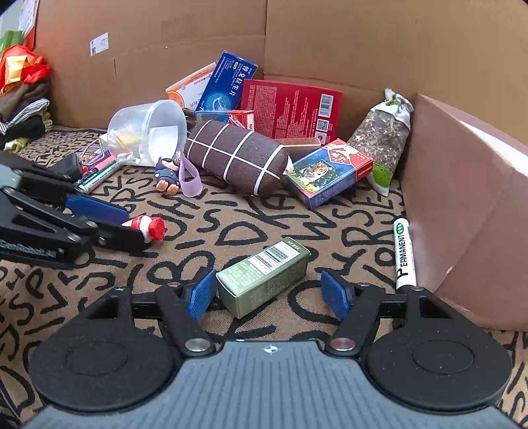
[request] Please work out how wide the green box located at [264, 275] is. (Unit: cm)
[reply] About 3 cm across.
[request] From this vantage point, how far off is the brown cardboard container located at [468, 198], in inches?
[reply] It's 4 in away.
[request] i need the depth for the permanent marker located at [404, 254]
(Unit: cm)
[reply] The permanent marker located at [404, 254] sits about 18 cm away.
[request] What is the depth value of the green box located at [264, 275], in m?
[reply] That's 0.14 m.
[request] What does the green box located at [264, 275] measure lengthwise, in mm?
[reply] 65 mm end to end.
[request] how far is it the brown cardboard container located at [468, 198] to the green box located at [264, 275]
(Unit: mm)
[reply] It comes to 133 mm.
